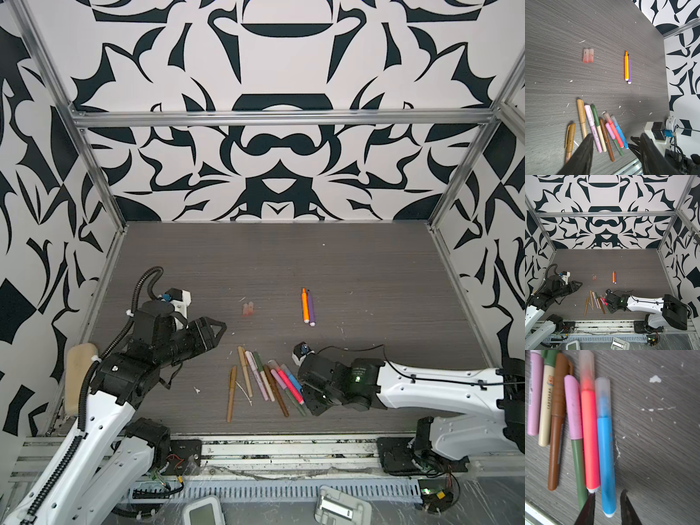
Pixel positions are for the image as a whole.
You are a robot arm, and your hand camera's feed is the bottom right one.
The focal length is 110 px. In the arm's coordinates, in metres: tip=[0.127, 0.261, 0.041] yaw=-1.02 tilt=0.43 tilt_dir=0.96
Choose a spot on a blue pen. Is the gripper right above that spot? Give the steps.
Blue pen: pixel (605, 447)
Spot straight below the gripper: (611, 486)
Gap right in the image ~ -0.006 m
Gap up in the image ~ 0.038 m
Image right, in the arm's axes = (cos(yaw), sin(yaw)) = (cos(-1.02), sin(-1.02)) = (0.523, -0.852)
Image up, in the arm's axes = (-sin(yaw), cos(yaw)) = (0.852, 0.523)
Move = gap right * image right + gap up * image up = -0.006 * (0.523, -0.852) + 0.038 * (0.852, 0.523) = (0.029, 0.025) m
New position = tip + move = (0.127, 0.261) + (0.029, 0.025) = (0.156, 0.286) m
Distance to move = sqrt(0.029**2 + 0.025**2) = 0.038 m
Lined up (within 0.02 m)? 0.038 >= 0.02, so no
